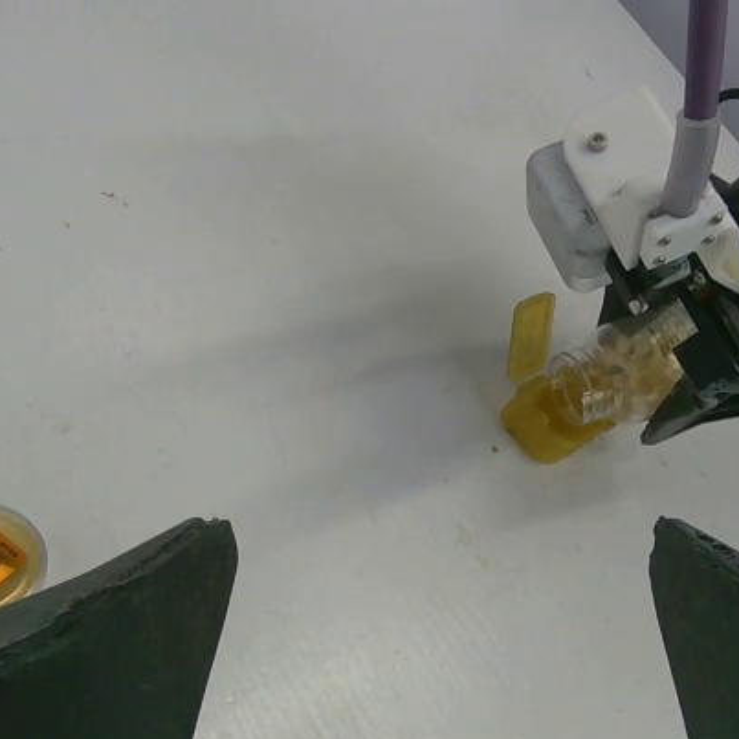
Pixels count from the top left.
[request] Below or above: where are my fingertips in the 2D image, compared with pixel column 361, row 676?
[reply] In the 2D image, the fingertips are above pixel column 361, row 676.
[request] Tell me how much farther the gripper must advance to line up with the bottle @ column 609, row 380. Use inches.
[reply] Roughly 6.1in.
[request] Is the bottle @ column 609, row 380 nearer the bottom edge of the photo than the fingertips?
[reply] No.
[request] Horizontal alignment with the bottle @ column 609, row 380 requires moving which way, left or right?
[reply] My answer: right.
